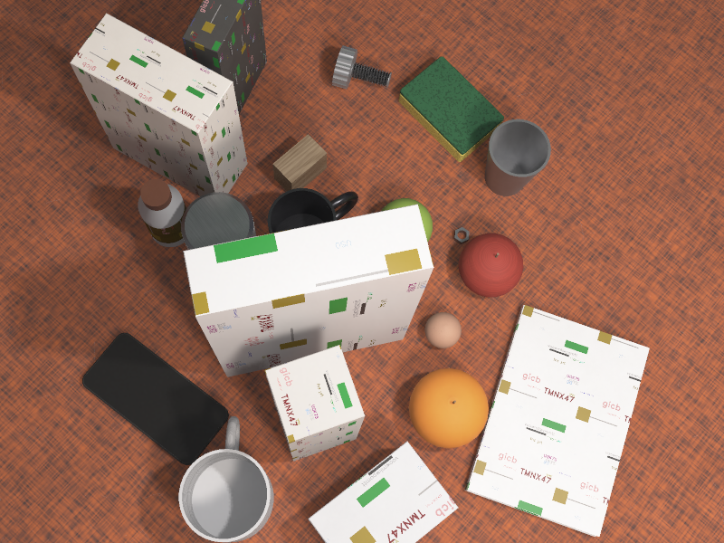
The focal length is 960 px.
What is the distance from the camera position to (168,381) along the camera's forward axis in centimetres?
103.3

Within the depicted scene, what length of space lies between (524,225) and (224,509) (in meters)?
0.461

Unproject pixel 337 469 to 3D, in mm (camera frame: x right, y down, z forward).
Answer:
(-27, 211, 1024)

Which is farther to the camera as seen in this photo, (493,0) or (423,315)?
(493,0)

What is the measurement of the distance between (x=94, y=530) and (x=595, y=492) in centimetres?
52.7

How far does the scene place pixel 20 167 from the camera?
110.0 centimetres

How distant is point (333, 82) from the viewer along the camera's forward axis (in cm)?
111.9

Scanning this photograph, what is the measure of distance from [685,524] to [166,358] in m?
0.587

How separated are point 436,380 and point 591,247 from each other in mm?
263

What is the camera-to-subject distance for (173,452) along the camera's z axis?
1012mm

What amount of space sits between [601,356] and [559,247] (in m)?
0.135

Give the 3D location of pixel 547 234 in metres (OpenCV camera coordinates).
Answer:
(0.215, -0.042, 1.107)

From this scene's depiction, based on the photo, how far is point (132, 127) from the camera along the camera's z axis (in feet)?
3.261

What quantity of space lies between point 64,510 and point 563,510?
0.522 m

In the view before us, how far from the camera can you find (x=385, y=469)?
3.132 ft

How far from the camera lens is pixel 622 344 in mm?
1060

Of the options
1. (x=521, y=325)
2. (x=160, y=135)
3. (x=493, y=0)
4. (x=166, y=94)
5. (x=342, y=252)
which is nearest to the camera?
(x=342, y=252)

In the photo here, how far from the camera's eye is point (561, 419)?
1034mm

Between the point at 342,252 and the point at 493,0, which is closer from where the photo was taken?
the point at 342,252

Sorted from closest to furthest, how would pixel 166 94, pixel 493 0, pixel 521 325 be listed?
pixel 166 94 < pixel 521 325 < pixel 493 0

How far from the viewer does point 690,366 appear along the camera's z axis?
42.22 inches

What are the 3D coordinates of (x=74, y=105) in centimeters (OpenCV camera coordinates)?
(-33.7, -19.5, 112.4)

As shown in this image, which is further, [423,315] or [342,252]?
[423,315]
